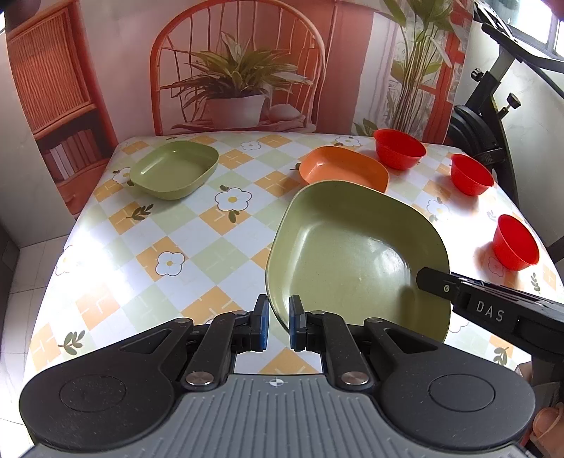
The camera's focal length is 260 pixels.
How far is point x=478, y=271 from where the picture was taken? Answer: 34.2 centimetres
Which has more distance from the camera: point x=419, y=56 or point x=213, y=383? Answer: point x=419, y=56
Judging by depth only, is point x=229, y=20 nearer to the viewer than point x=112, y=116? Return a boolean. Answer: true
Tell me the distance between the camera and point x=322, y=250. Answer: 20.0 centimetres
Compute the depth of point x=261, y=189 in camera coordinates. Answer: 43.9 centimetres
